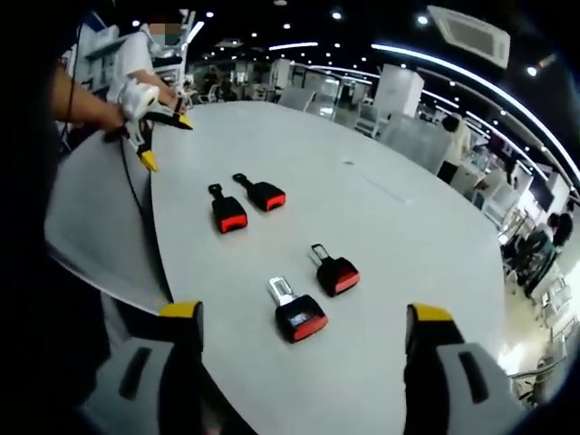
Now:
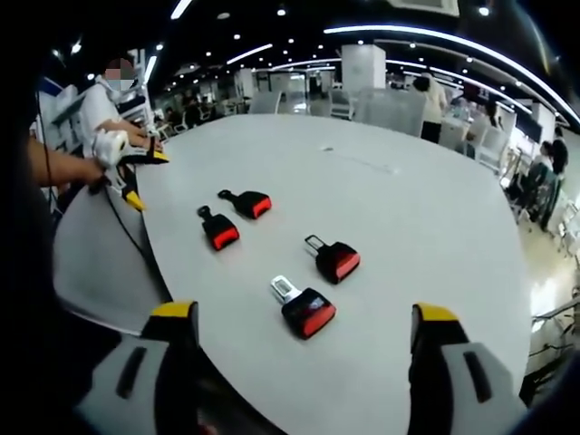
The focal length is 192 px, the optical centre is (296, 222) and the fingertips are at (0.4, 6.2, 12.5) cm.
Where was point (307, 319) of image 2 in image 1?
[299, 325]
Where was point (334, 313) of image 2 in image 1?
[326, 323]
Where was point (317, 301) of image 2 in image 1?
[312, 309]
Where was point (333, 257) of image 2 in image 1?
[335, 272]
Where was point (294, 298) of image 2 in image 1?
[290, 302]
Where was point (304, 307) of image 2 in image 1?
[299, 313]
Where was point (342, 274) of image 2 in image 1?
[340, 289]
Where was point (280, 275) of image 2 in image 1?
[280, 276]
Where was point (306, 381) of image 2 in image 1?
[286, 385]
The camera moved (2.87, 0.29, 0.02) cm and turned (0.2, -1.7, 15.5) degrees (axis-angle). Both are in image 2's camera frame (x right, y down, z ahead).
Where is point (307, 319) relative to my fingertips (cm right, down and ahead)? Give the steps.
Match in image 1: (299, 325)
Lens distortion: too large to triangulate
Estimated depth ≈ 18.8 cm
Right of the camera ≈ 1.2 cm
Down from the camera ≈ 10.5 cm
From the fingertips = (right, down, depth) − fingertips = (1.2, 10.5, 18.8) − (0.4, 6.2, 12.5) = (0.8, 4.3, 6.3) cm
Would the fingertips close on that exact spot? no
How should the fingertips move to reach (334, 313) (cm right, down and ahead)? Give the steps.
Match in image 1: (326, 323)
Lens distortion: too large to triangulate
Estimated depth ≈ 20.1 cm
Right of the camera ≈ 4.4 cm
Down from the camera ≈ 10.5 cm
From the fingertips = (right, down, depth) − fingertips = (4.4, 10.5, 20.1) − (0.4, 6.2, 12.5) = (4.0, 4.3, 7.6) cm
Would the fingertips close on that exact spot? no
